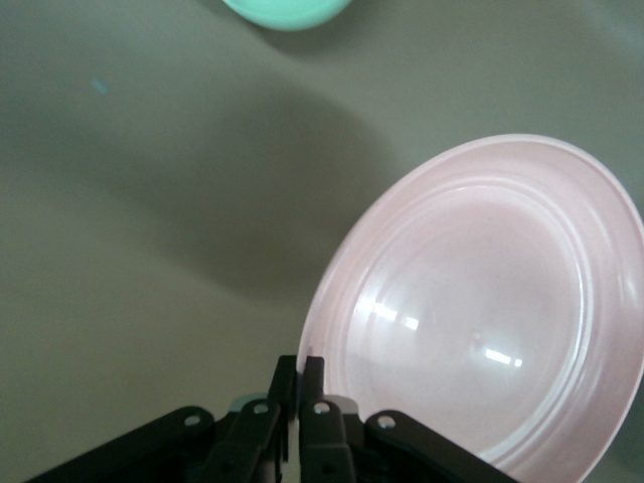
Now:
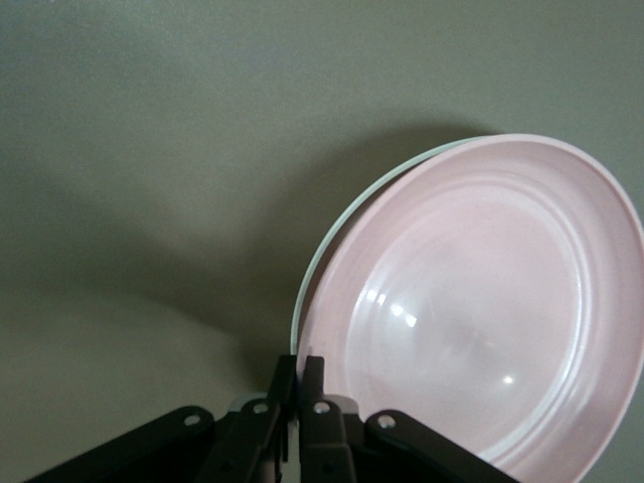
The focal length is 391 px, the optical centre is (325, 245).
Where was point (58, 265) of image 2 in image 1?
[248, 324]
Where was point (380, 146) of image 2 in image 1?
hidden
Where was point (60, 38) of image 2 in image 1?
[247, 240]
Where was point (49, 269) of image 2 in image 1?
[244, 326]
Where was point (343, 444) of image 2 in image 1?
on the gripper
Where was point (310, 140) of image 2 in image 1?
hidden
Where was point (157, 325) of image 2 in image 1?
[288, 345]
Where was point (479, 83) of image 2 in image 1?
hidden
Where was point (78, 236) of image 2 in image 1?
[255, 312]
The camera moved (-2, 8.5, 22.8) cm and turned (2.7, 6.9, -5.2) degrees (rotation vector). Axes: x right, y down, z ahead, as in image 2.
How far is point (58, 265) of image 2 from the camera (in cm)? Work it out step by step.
Same point in image 1: (248, 324)
Lens distortion: small
Corrected for the turn = (248, 324) rotated by (-2.7, -6.9, 5.2) degrees = (188, 336)
Parallax in x = 188 - 58 = 130 px
Pixels from centre = 188 - 325 = -137 px
Depth = (focal length * move right - pixels from centre * move ahead) / parallax = (391 * (-2) - (-137) * 22.8) / 130 = (-782 - (-3123.6)) / 130 = 2341.6 / 130 = 18.0 cm
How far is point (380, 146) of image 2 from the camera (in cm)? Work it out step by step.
Same point in image 1: hidden, so can't triangulate
Estimated depth ~ 18.6 cm
